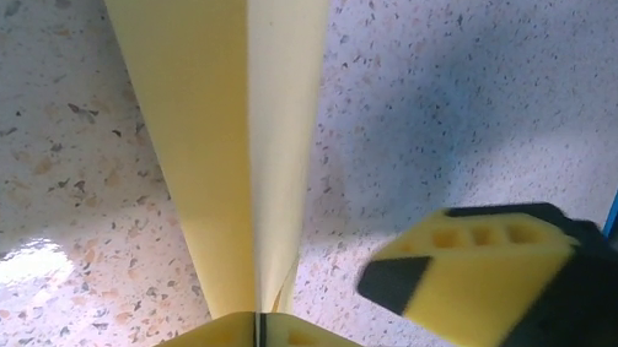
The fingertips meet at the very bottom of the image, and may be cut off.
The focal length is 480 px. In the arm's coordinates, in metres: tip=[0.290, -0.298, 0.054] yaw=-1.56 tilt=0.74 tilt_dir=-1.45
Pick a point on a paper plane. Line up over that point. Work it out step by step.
Paper plane: at (231, 53)
Where the gripper would land: (149, 246)
Gap right in the image: about 0.022 m
Gap up in the image: about 0.048 m
Image right, in the arm's axes = (cos(yaw), sin(yaw)) = (cos(-1.56), sin(-1.56)) = (0.011, -1.000)
Image up, in the arm's axes = (-sin(yaw), cos(yaw)) = (1.000, 0.011)
Move = gap right * image right + gap up * image up = 0.022 * (0.011, -1.000) + 0.048 * (1.000, 0.011) = (0.048, -0.021) m
Target = tip + move = (0.290, -0.298) + (0.048, -0.021) = (0.338, -0.319) m
Distance to move = sqrt(0.048^2 + (-0.021)^2) = 0.052 m
Lined up before moving (within 0.02 m)? 0.052 >= 0.02, so no
